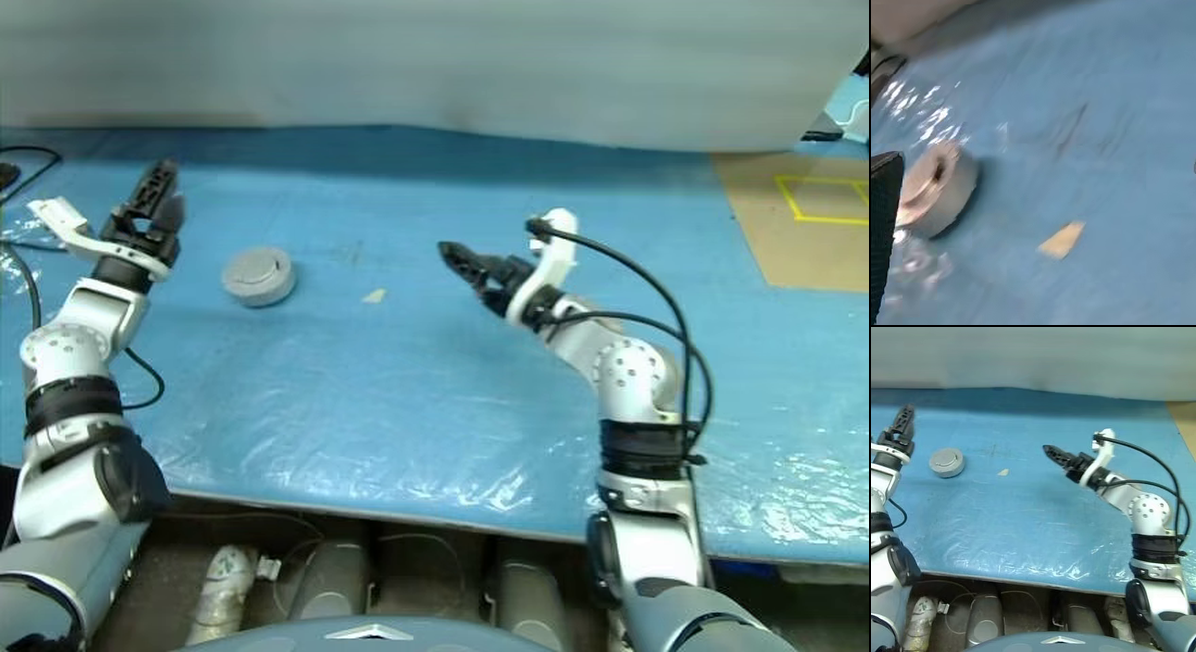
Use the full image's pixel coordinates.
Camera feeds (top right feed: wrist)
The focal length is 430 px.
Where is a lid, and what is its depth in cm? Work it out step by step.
Location: (935, 187)
Opposite edges: (913, 233), (957, 145)
Span in pixels = √((957 − 913)² + (233 − 145)²) = 98 px
Physical span ≈ 9.2 cm
Distance = focal length × physical span / span in pixels = 430 × 9.2 / 98 = 40.4 cm
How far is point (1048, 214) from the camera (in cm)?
31.1
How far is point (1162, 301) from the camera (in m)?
0.207
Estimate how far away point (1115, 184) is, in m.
0.284
